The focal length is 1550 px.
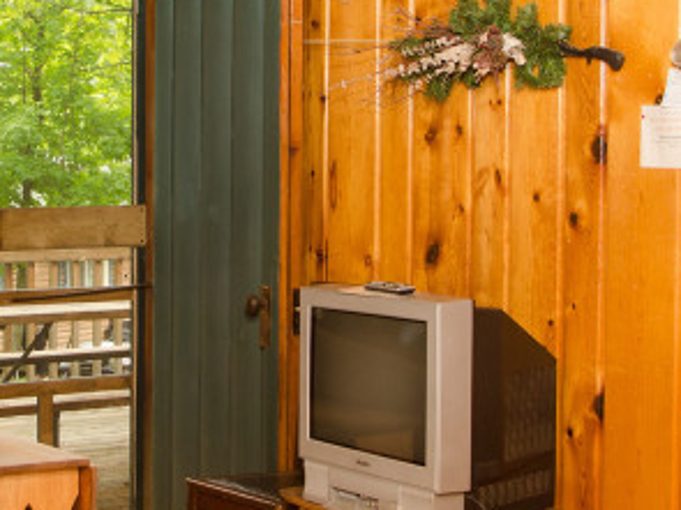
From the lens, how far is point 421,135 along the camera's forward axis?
428 cm

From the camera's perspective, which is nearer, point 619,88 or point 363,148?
point 619,88

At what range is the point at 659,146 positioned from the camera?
3.66 metres

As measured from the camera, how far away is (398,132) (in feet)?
14.3

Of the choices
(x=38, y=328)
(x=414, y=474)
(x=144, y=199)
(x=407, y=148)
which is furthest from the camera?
(x=38, y=328)

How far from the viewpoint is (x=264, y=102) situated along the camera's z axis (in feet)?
15.0

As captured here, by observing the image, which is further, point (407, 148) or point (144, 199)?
point (144, 199)

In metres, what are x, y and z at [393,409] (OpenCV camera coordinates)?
(0.12, 0.36, 3.73)

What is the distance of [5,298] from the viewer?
5426 millimetres

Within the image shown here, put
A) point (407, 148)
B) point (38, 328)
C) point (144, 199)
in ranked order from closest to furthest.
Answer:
point (407, 148), point (144, 199), point (38, 328)

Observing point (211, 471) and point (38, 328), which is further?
point (38, 328)

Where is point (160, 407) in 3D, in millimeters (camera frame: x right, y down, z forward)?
(-589, 497, 5092)

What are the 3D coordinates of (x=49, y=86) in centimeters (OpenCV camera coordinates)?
(-175, -101, 921)

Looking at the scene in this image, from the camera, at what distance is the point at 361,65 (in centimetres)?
450

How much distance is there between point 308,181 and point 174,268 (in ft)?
1.98

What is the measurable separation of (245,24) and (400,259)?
0.88 m

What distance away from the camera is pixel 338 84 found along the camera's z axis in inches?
181

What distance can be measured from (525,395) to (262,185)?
117cm

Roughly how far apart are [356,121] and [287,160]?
0.76ft

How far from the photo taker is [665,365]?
369cm

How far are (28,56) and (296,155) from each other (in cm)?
506

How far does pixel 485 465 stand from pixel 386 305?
43cm

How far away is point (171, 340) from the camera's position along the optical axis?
5043 millimetres
